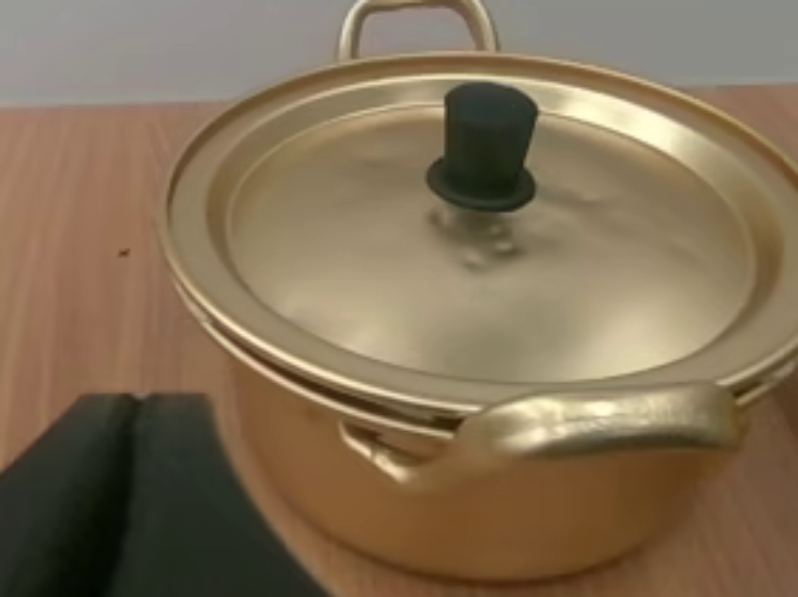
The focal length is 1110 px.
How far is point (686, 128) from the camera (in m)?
0.314
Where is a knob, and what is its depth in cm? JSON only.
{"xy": [488, 117], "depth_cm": 26.9}
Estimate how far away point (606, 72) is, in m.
0.341
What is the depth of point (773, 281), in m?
0.255
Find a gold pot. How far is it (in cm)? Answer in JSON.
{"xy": [502, 287], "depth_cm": 25.2}
